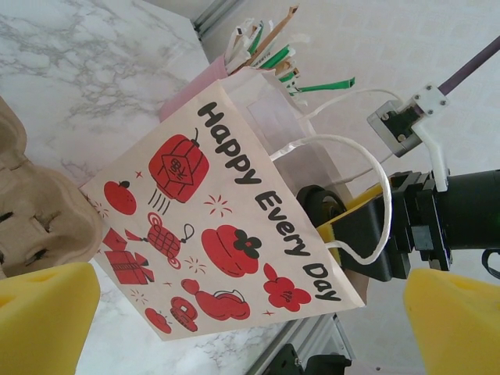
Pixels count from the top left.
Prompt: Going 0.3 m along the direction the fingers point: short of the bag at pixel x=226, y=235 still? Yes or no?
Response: No.

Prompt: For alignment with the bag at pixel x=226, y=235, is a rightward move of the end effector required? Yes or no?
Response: No.

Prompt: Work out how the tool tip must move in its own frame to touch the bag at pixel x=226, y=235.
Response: Left by 0.022 m, down by 0.091 m, forward by 0.135 m.

